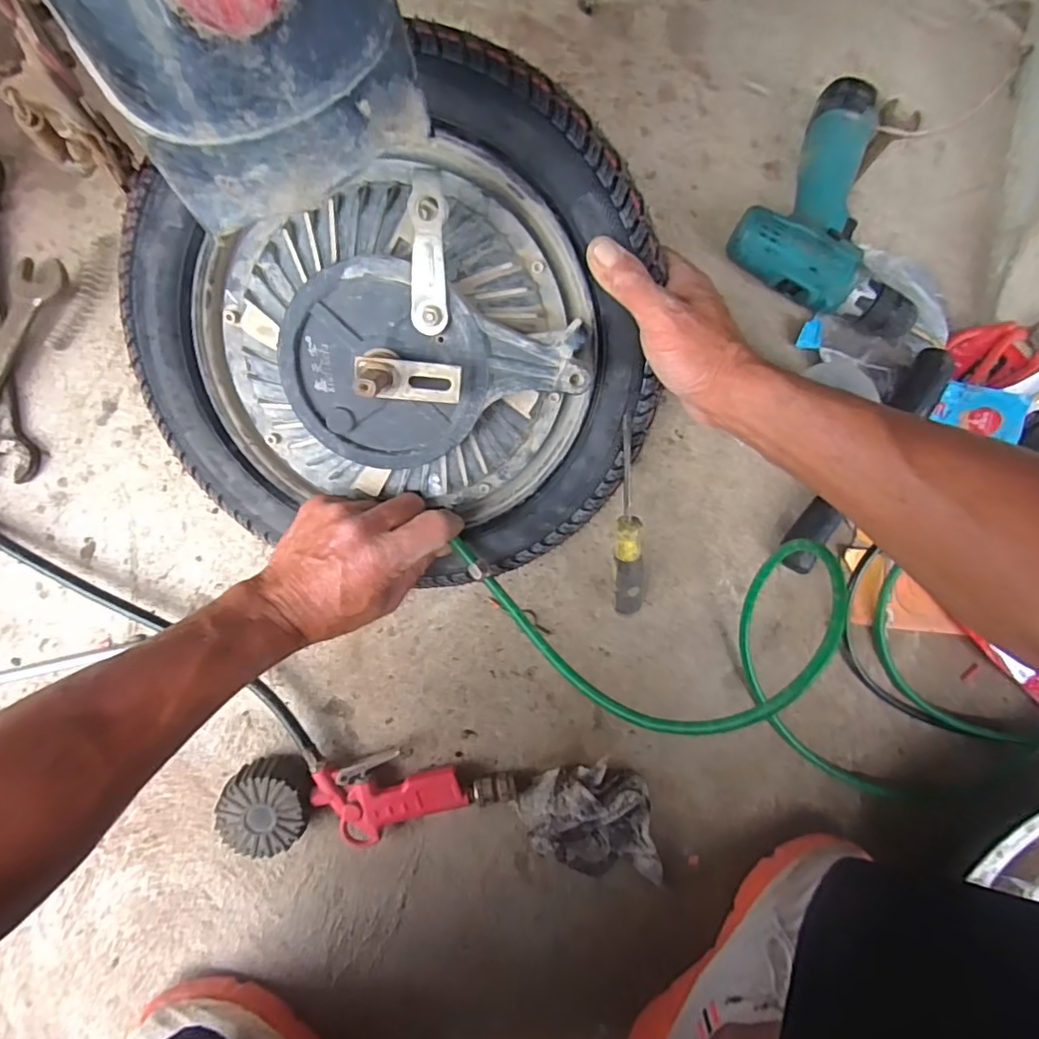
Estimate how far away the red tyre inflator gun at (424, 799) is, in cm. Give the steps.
Edges: (333, 813), (514, 774)
Real size ≈ 15.7 cm
Size in the image = √((514 - 333)² + (813 - 774)²) = 185 px
Focal length ≈ 590 px
Depth = focal length · real size / size in the image = 590 · 15.7 / 185 = 50.1 cm
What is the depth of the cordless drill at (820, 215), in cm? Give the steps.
Edges: (856, 77), (856, 328)
Real size ≈ 23.7 cm
Size in the image = 328 - 77 = 251 px
Depth = focal length · real size / size in the image = 590 · 23.7 / 251 = 55.7 cm
